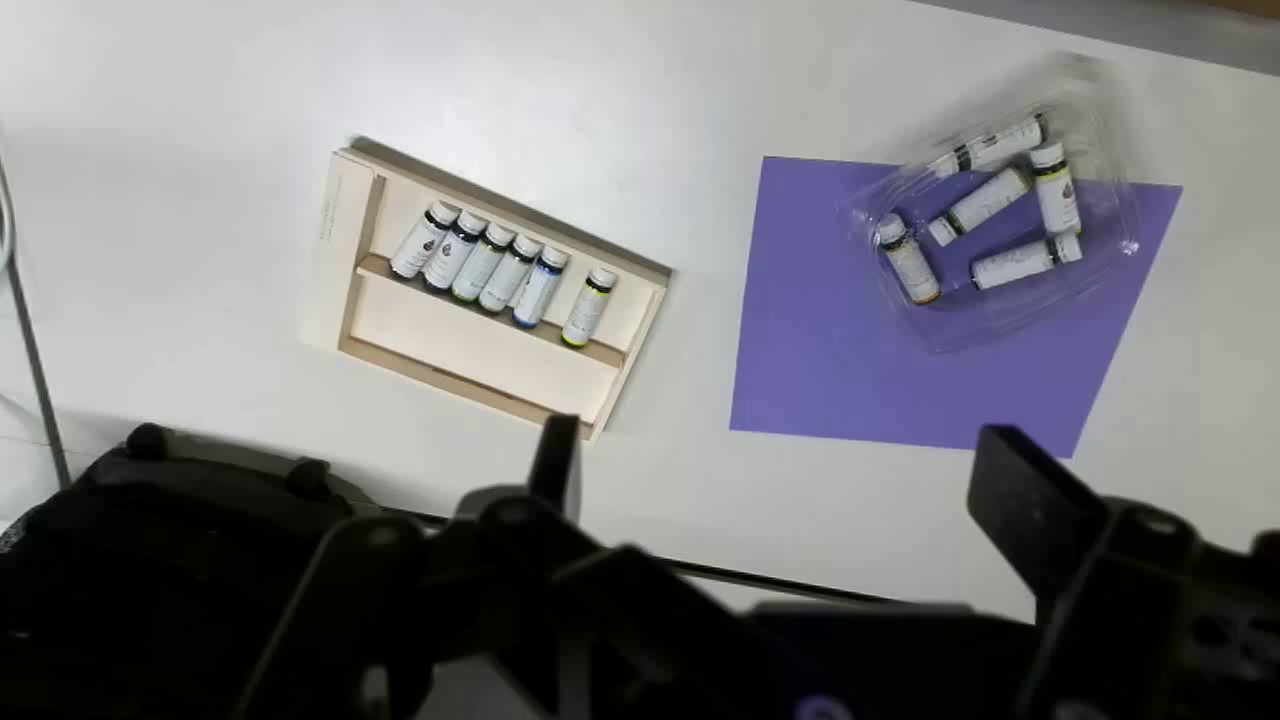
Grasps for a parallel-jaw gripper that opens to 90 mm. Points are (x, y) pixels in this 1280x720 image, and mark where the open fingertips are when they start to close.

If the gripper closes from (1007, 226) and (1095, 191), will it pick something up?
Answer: Yes

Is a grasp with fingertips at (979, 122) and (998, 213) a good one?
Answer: Yes

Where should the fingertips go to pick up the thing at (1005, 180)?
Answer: [[1015, 207], [1081, 174]]

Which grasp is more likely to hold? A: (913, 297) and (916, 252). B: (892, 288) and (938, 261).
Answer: B

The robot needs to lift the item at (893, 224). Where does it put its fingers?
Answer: [[871, 280], [948, 251]]

